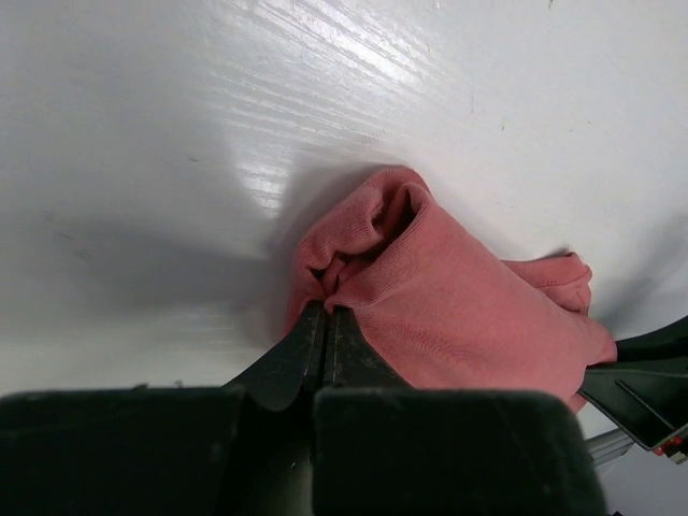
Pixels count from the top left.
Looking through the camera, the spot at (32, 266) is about 107 mm away.
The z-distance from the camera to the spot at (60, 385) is 130 mm.
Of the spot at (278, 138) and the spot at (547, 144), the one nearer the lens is the spot at (278, 138).
